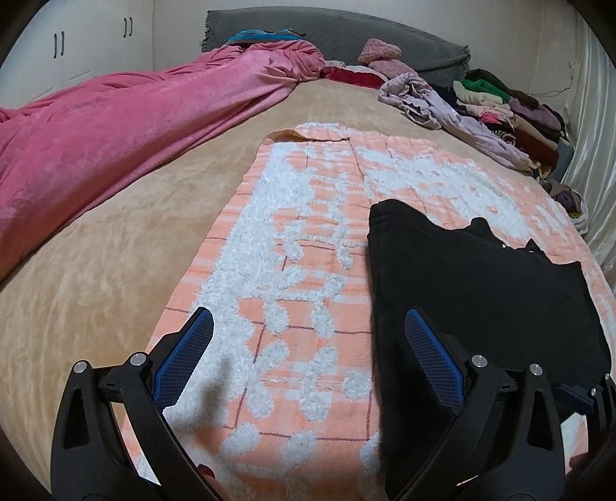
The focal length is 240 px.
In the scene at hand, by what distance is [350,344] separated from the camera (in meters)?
0.152

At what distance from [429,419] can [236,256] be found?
18.8 centimetres

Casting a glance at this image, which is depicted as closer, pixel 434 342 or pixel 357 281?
pixel 434 342

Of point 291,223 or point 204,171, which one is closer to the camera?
point 291,223

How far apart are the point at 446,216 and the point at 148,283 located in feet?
1.132

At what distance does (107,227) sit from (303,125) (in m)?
0.379

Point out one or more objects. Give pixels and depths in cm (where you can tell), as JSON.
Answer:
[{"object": "orange-and-white tufted blanket", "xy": [292, 246], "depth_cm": 20.9}, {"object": "black garment", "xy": [481, 292], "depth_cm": 15.4}, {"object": "pink quilt", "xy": [115, 135]}, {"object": "lilac garment", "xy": [443, 111], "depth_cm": 67.0}, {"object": "grey headboard", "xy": [346, 39]}]

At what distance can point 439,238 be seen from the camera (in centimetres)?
18.8

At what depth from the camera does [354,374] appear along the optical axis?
5.38 inches

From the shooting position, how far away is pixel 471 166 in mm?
449

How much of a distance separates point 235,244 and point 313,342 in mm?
109

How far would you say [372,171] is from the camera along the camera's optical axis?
0.334 meters

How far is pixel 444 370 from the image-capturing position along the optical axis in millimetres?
68

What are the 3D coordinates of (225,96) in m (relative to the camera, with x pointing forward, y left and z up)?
(0.415, 0.178, 0.321)

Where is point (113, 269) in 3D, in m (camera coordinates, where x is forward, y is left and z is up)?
(0.173, 0.189, -0.023)

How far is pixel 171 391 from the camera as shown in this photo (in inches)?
2.42

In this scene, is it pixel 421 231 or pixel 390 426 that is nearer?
pixel 390 426

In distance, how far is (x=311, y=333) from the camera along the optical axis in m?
0.156
